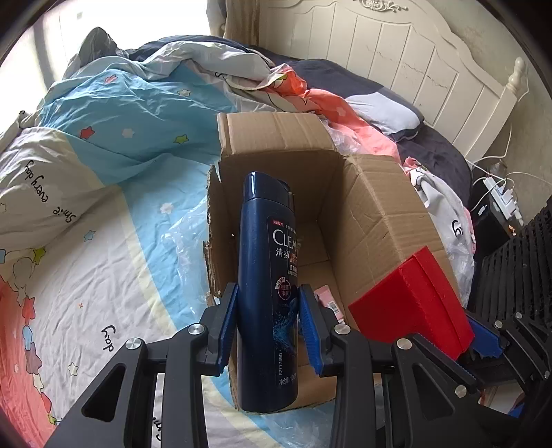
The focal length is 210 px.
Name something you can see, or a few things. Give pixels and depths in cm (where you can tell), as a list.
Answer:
- open cardboard box (376, 221): 20.7 cm
- small pink tube (329, 302)
- rumpled duvet (138, 114): 32.4 cm
- star-print bedsheet (103, 262): 31.6 cm
- red block (411, 303): 9.0 cm

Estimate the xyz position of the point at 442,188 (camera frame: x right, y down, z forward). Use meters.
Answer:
(0.345, -0.094, 0.310)

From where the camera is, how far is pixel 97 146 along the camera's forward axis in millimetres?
300

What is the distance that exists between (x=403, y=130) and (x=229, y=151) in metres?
0.647

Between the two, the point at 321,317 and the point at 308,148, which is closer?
the point at 321,317

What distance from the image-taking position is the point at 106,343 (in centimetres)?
24.3

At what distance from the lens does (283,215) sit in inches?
4.74

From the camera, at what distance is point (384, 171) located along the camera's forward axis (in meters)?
0.230

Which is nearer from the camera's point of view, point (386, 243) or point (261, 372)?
point (261, 372)

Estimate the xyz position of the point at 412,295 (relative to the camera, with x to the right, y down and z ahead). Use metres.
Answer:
(0.074, 0.031, 0.088)

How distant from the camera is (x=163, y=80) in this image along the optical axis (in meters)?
0.377

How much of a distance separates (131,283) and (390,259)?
37.9 cm

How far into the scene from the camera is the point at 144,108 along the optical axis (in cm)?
33.1

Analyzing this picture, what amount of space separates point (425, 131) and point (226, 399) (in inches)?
41.68

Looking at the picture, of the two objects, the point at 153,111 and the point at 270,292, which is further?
the point at 153,111

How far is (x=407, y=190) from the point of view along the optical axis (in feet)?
0.715

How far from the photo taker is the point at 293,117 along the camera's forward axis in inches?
10.26

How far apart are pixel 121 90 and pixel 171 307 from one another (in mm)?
452
